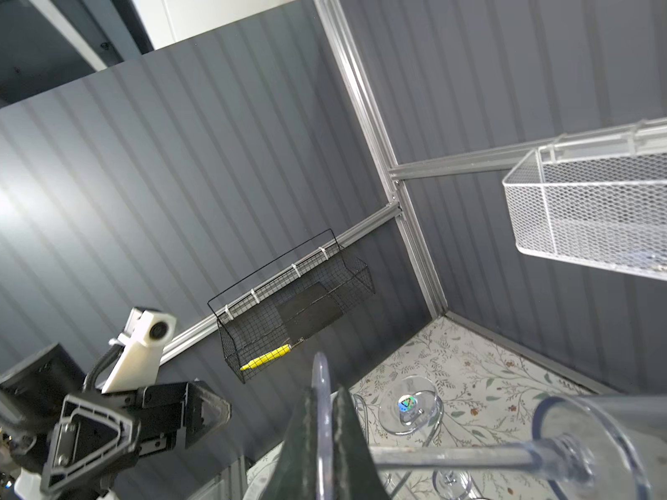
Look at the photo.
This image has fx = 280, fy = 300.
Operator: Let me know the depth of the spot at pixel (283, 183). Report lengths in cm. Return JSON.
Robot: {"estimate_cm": 73.3}
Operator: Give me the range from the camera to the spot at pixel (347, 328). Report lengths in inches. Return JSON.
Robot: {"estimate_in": 34.1}
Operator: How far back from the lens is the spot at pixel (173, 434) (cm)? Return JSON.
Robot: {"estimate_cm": 32.1}
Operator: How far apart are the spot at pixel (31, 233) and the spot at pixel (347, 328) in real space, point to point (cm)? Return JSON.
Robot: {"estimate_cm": 77.3}
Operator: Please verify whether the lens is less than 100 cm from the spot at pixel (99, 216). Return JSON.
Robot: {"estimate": true}
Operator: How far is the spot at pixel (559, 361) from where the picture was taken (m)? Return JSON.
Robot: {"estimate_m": 0.658}
